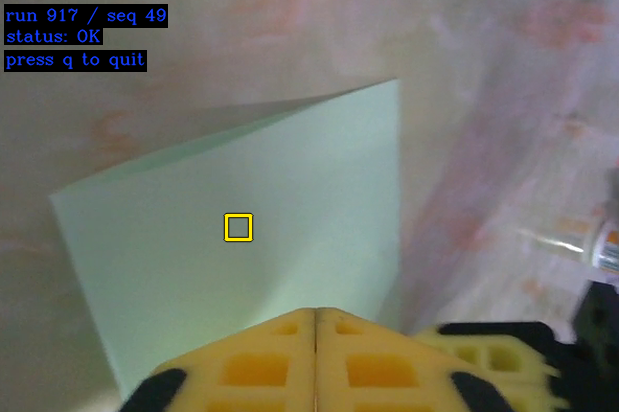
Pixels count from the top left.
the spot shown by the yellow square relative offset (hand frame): left by 1.9 cm, then up by 1.4 cm, then forward by 1.1 cm
